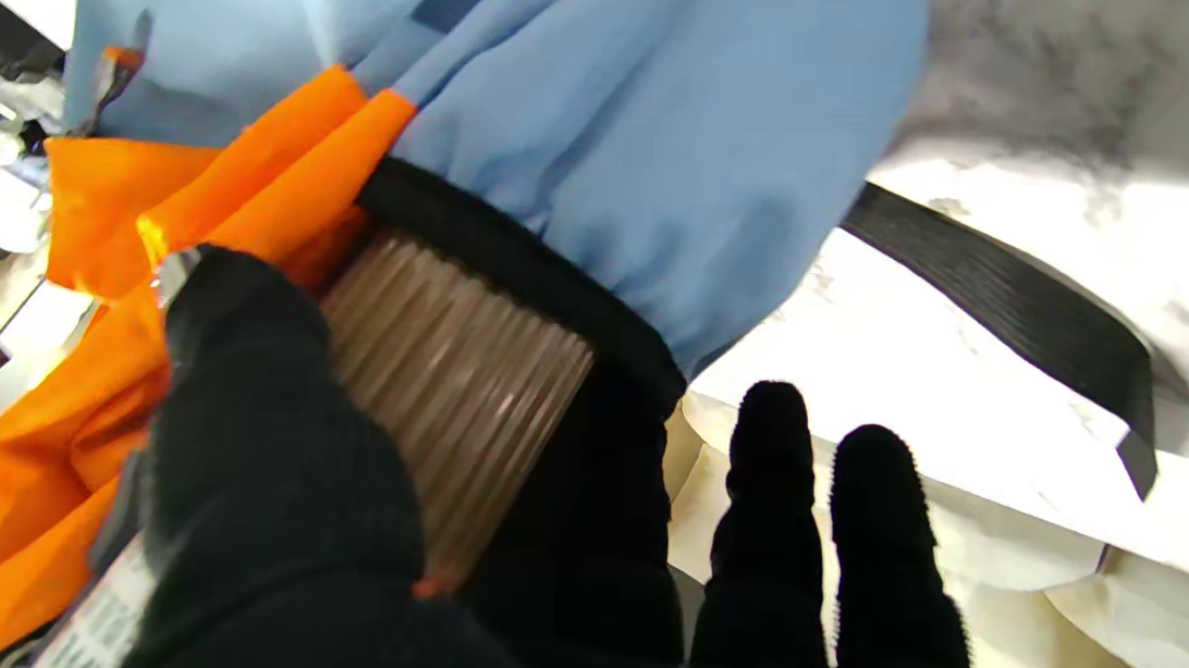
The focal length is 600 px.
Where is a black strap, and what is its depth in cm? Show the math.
Pixel: (1015, 299)
Endpoints: (897, 195), (1154, 429)
Apparent size = √((1154 − 897)² + (429 − 195)²) = 348 px
Real size ≈ 11.8 cm
Distance = focal length × real size ÷ apparent size = 600 × 11.8 ÷ 348 = 20.3 cm
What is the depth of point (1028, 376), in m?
0.244
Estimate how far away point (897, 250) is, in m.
0.210
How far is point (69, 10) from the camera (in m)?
0.542
